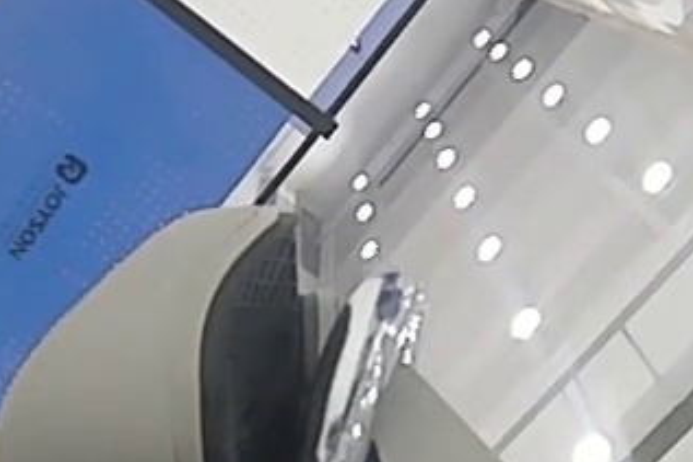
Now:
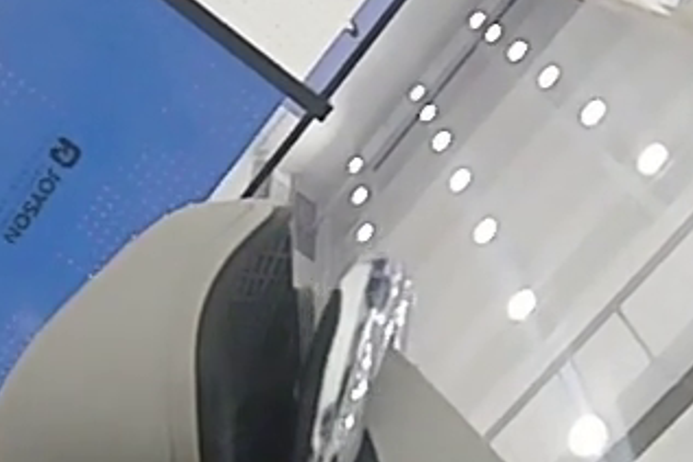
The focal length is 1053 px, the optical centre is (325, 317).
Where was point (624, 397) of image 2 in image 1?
[627, 415]
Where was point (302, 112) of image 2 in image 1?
[308, 130]
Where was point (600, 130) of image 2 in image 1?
[604, 148]
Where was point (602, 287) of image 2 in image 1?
[606, 306]
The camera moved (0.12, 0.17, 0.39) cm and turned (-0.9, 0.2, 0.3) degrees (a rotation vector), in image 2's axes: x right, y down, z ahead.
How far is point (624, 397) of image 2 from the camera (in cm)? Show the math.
In image 1: (627, 415)
Lens distortion: small
Without the rotation = (627, 415) rotated by (0.9, -0.2, -0.3) degrees = (623, 397)
Shift in x = 623 - 624 = -1 px, too small to triangulate
Estimated depth ≈ 950.3 cm
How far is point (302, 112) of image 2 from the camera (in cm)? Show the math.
In image 1: (308, 130)
Lens distortion: small
Without the rotation = (308, 130) rotated by (0.9, -0.2, -0.3) degrees = (303, 113)
Shift in x = 303 - 302 = 1 px, too small to triangulate
Estimated depth ≈ 335.4 cm
